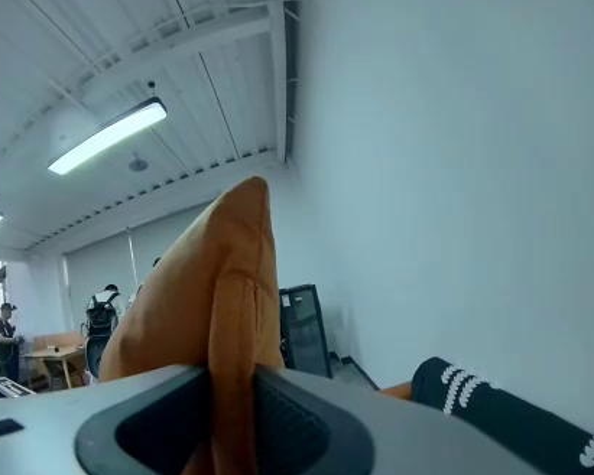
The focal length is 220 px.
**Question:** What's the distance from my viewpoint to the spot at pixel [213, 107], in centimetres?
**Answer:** Seen from the camera, the spot at pixel [213, 107] lies at a depth of 192.1 centimetres.

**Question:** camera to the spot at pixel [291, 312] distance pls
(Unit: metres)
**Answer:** From the lens, the spot at pixel [291, 312] is about 2.000 metres away.

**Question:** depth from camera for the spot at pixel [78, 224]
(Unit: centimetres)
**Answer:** The spot at pixel [78, 224] is at a depth of 261.3 centimetres.

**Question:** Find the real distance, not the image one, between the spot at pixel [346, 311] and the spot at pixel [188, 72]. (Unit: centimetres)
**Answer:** The spot at pixel [188, 72] lies at a distance from the spot at pixel [346, 311] of about 268.8 centimetres.

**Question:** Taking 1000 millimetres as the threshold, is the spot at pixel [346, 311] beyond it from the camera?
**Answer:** Yes.

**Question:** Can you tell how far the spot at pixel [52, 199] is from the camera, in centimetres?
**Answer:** From the lens, the spot at pixel [52, 199] is about 179.4 centimetres away.

